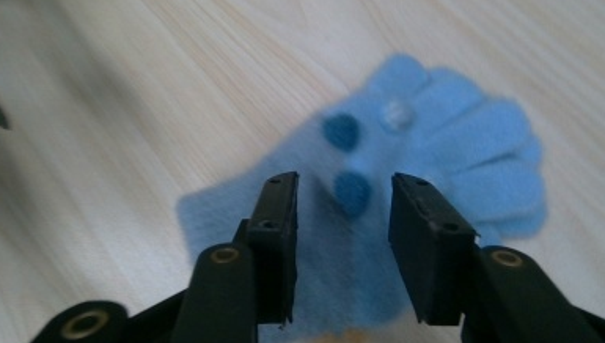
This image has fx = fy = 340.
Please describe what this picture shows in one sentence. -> The picture shows a blue knitted glove decorated with round pom-poms on a light wood-grain surface, with the two black jaws of a gripper in the foreground.
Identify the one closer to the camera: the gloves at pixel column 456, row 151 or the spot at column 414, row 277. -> The spot at column 414, row 277
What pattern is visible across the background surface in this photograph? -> The surface displays a pale wood-grain pattern of fine streaks.
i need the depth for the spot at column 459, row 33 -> 15.0 cm
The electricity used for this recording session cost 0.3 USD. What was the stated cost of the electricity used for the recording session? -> 0.3 USD
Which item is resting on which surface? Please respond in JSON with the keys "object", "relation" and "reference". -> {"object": "blue glove", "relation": "on", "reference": "light wood-grain surface"}
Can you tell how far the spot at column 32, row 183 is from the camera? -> 15.7 cm
